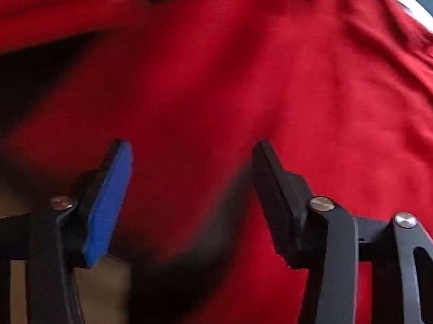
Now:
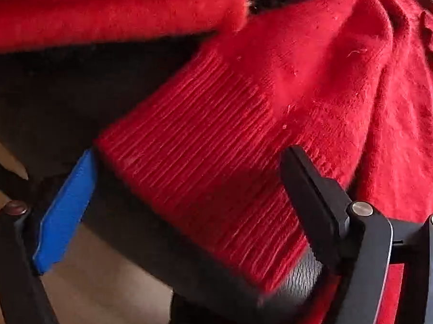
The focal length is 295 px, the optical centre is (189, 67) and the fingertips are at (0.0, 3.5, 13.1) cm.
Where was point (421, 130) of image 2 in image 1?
[335, 100]
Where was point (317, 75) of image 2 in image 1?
[211, 59]
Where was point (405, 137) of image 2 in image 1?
[318, 109]
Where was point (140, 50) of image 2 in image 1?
[43, 51]
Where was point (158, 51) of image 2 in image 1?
[59, 50]
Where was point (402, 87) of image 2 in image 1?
[312, 61]
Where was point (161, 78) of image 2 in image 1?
[64, 73]
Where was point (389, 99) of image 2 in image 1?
[297, 74]
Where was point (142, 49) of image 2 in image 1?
[43, 51]
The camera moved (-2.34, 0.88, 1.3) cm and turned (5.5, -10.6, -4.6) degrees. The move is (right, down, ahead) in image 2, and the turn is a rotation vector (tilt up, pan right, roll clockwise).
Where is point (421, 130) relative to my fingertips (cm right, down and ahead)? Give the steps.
In image 1: (335, 100)
Lens distortion: too large to triangulate
Depth: about 15.9 cm
Right of the camera: about 16.5 cm
Down from the camera: about 4.5 cm
Offset = (right, down, depth) - fingertips = (16.5, 4.5, 15.9) - (0.0, 3.5, 13.1) = (16.5, 1.0, 2.8) cm
Is that point where the fingertips would close? no
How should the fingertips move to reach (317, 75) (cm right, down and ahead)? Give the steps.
In image 1: (211, 59)
Lens distortion: too large to triangulate
Depth: about 14.0 cm
Right of the camera: about 6.5 cm
Down from the camera: about 0.4 cm
Offset = (right, down, depth) - fingertips = (6.5, 0.4, 14.0) - (0.0, 3.5, 13.1) = (6.5, -3.1, 0.9) cm
Is that point where the fingertips would close? no
